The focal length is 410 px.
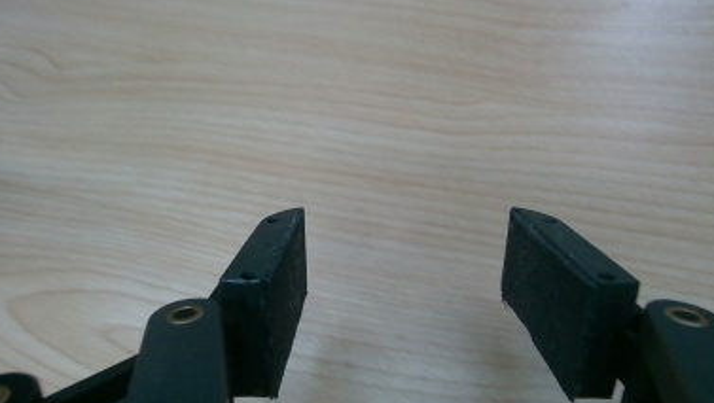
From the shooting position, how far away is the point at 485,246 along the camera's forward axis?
0.134 meters

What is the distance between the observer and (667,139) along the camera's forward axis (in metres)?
0.153

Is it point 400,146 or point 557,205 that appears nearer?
point 557,205

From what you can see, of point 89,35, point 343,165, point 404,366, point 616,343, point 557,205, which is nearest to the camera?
point 616,343

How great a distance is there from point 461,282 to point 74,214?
147 millimetres

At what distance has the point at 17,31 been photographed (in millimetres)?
256

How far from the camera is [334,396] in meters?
0.111

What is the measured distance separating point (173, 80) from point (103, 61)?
5.1cm

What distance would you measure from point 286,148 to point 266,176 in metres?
0.016

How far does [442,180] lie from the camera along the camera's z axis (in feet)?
0.500

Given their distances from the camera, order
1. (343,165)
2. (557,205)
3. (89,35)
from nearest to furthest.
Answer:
1. (557,205)
2. (343,165)
3. (89,35)

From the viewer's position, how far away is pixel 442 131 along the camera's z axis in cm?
16.8

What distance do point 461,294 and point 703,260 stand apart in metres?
0.076

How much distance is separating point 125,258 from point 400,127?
115mm

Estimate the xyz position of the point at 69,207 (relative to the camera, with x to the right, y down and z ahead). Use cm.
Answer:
(-11.3, 0.2, 16.4)

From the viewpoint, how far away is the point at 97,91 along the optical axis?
0.688 ft

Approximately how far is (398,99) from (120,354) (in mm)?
141

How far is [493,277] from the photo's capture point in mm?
127

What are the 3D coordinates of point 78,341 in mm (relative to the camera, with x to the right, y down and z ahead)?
(-86, 44, 129)

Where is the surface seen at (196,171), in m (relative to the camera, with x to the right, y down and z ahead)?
(-0.065, -0.012, 0.169)

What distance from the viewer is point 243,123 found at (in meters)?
0.183

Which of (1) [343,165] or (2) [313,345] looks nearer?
(2) [313,345]

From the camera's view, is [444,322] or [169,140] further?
[169,140]
